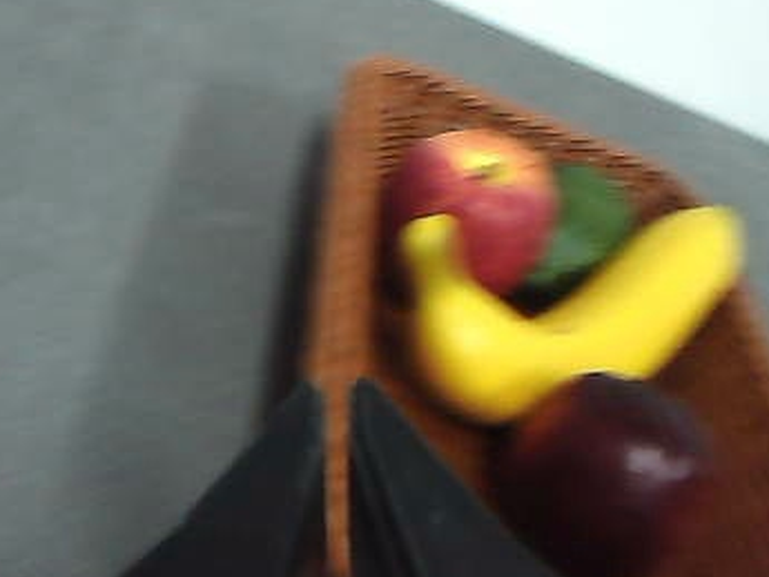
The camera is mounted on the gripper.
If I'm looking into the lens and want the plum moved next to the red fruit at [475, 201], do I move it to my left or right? right
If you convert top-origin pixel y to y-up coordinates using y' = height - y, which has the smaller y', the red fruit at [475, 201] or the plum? the plum
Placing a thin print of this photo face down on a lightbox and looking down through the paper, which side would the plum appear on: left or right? left
